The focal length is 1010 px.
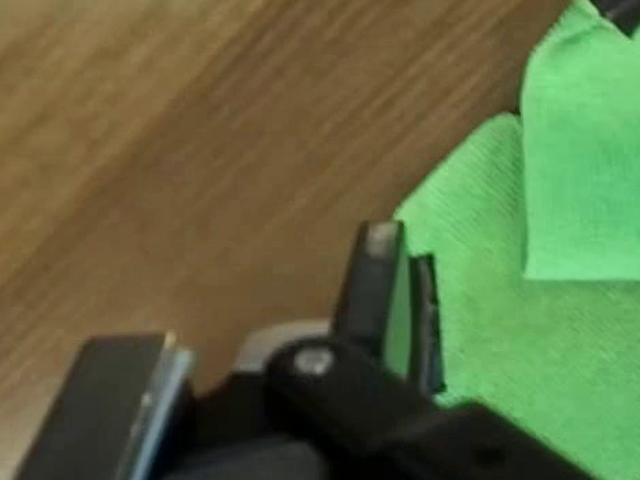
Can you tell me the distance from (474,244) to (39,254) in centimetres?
13.9

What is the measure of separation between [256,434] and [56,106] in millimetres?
228

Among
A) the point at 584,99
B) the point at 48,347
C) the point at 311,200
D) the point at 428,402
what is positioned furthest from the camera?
the point at 48,347

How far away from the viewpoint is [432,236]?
31.7 cm

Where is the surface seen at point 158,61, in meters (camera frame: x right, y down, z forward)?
(-0.047, -0.054, 0.312)

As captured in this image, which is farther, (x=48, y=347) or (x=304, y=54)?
(x=48, y=347)

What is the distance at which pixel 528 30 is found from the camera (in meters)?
0.288

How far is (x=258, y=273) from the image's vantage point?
1.103 ft

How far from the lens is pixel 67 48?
1.033 ft

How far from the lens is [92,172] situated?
0.330m

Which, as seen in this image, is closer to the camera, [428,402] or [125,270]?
[428,402]

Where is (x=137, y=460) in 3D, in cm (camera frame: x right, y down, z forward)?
(-1.7, 2.1, 10.3)

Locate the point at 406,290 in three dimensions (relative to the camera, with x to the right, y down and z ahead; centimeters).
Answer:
(1.2, 0.7, 14.4)

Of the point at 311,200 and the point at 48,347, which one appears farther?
the point at 48,347

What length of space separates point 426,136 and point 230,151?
0.199 feet

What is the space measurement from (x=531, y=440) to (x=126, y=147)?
0.819 ft

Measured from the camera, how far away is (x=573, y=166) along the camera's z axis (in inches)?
11.56

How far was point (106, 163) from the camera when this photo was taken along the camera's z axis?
12.93 inches

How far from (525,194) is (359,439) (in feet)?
0.689

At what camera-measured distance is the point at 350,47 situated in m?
0.300

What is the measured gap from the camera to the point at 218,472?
11.5cm

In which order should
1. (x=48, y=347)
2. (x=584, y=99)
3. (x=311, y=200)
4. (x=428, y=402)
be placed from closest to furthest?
1. (x=428, y=402)
2. (x=584, y=99)
3. (x=311, y=200)
4. (x=48, y=347)

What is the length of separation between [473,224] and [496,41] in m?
0.058
